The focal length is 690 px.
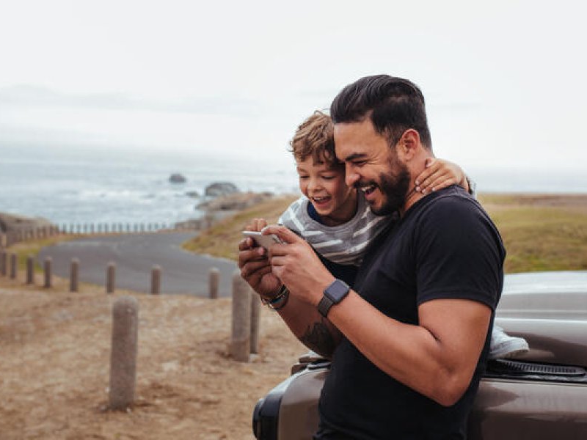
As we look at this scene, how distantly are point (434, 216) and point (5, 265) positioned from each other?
78.0 ft

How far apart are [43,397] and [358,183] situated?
6310 millimetres

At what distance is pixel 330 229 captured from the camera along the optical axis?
2504mm

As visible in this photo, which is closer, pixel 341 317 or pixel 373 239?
pixel 341 317

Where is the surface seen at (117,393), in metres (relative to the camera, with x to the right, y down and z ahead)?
(-1.72, 1.69, 6.81)

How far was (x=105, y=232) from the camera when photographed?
4477 centimetres

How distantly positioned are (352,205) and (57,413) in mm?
5300

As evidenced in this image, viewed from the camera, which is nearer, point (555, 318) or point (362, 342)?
point (362, 342)

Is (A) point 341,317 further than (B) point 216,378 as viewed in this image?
No

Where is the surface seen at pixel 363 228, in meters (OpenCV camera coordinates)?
(0.24, 0.03, 2.37)

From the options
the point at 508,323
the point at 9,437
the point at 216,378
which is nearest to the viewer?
the point at 508,323

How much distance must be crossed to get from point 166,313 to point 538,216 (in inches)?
736

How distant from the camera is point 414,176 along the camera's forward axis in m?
2.04

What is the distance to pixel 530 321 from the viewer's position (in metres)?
2.55

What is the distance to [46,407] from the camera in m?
7.03

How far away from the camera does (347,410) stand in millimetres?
1979

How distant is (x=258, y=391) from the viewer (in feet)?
24.5

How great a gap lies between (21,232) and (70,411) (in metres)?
32.3

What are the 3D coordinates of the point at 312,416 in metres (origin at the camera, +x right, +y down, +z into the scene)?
(0.07, 0.67, 2.34)

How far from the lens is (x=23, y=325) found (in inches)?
462

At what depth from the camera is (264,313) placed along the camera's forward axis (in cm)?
1197

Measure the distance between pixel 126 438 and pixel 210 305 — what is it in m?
6.16

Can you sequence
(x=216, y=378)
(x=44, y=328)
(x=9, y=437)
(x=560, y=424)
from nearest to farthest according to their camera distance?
(x=560, y=424) → (x=9, y=437) → (x=216, y=378) → (x=44, y=328)
